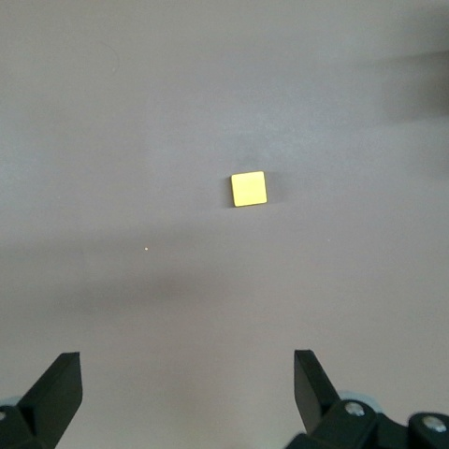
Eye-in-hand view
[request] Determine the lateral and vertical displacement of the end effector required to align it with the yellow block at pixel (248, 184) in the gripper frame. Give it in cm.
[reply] right 7.2, then up 7.7
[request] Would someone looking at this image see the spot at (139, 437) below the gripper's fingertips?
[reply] yes
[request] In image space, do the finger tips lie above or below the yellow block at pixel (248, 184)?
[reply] below
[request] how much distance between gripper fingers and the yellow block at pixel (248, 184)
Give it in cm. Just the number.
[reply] 43.0
